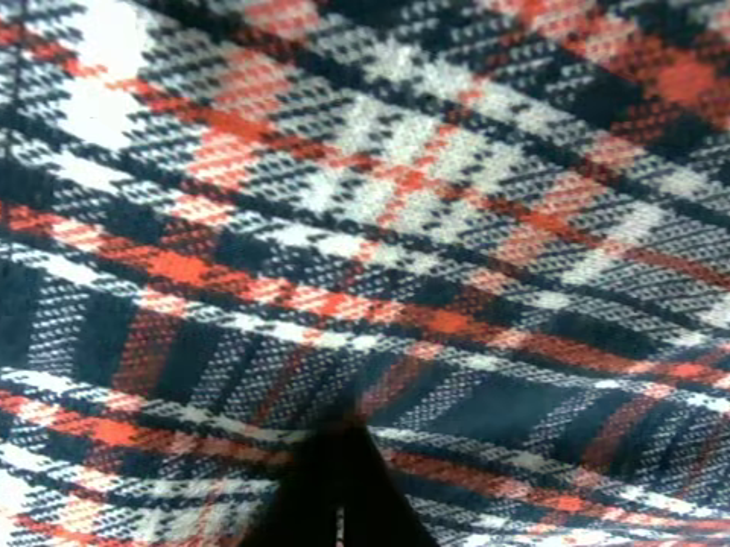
How far apart, point to point, are pixel (703,248) and pixel (440,336) (cm)? Use a full sentence. The distance separating pixel (703,248) and pixel (440,336) is roughly 4.0 centimetres.
Looking at this photo, is pixel (561,499) or pixel (440,336) farther from where the picture was taken? Use a full sentence. Ranking pixel (561,499) and pixel (440,336) by depth, the farther comes out as pixel (561,499).
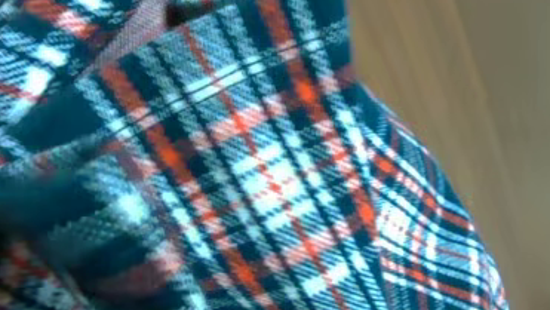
How far apart, point to point, are pixel (252,309) and pixel (461,282) (cm)? Use a full sentence. The distance separating pixel (252,309) and pixel (461,282) is roughly 11.8 centimetres.
Looking at this photo, is pixel (252,309) or pixel (332,14) farther from where the picture was taken? Use a full sentence. Ranking pixel (252,309) and pixel (332,14) by depth, the farther comes out as pixel (252,309).
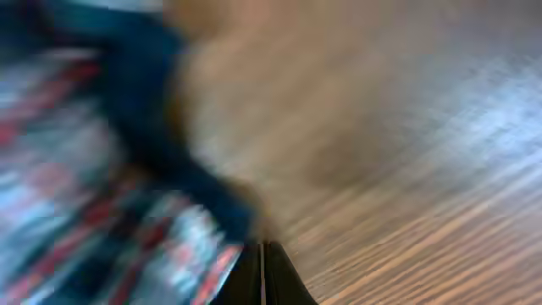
How far apart, point to point, are pixel (457,245) and pixel (159,234) (cm)? Use a full sentence. The distance separating pixel (457,245) and pixel (159,234) is roughly 14.0 centimetres.
Looking at this photo, is pixel (335,280) or pixel (461,67) farther from where the picture was taken? Use a full sentence. Ranking pixel (335,280) and pixel (461,67) by depth, the farther comes out as pixel (335,280).
